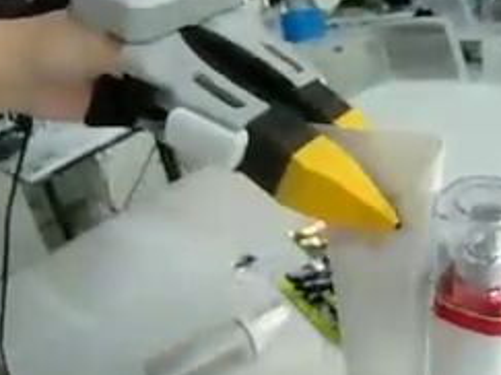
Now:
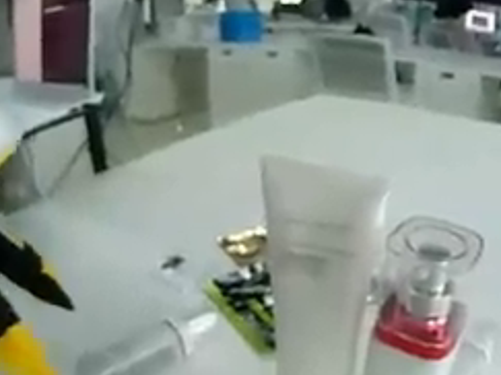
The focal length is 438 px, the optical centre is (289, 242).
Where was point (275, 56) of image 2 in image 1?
[341, 51]
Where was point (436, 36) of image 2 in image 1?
[498, 11]
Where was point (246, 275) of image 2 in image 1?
[319, 266]
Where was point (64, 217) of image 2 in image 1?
[139, 228]
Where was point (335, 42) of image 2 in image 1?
[397, 28]
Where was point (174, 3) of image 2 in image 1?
hidden
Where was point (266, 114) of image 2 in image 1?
hidden
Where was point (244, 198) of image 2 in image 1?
hidden
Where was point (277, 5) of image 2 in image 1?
[339, 1]
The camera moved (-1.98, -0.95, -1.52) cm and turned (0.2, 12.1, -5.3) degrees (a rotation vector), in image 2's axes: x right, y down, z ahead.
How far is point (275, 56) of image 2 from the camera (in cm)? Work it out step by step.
Same point in image 1: (341, 51)
Lens distortion: too large to triangulate
Depth by eye ≈ 263.5 cm
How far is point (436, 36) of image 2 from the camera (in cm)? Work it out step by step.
Same point in image 1: (498, 11)
Lens distortion: too large to triangulate
Depth by eye ≈ 406.0 cm
